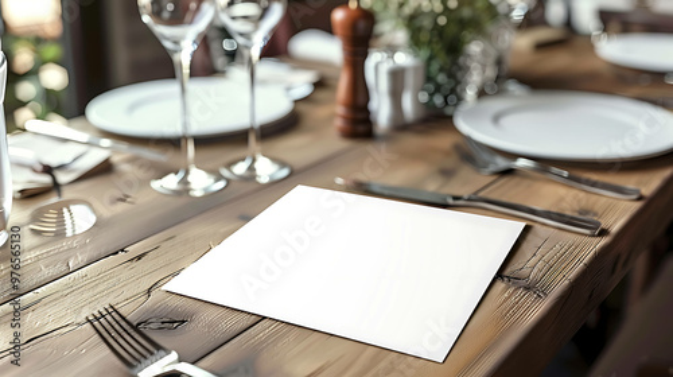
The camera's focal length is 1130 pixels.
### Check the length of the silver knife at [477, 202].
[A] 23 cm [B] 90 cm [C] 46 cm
[A] 23 cm

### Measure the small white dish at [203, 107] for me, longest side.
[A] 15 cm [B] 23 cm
[B] 23 cm

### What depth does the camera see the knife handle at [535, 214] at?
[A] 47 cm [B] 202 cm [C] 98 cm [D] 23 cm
[C] 98 cm

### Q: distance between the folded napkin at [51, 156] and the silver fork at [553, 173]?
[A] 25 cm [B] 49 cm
[B] 49 cm

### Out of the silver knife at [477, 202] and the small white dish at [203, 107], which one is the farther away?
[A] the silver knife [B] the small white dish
[B] the small white dish

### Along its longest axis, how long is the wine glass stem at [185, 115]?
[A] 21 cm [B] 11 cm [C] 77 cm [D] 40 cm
[B] 11 cm

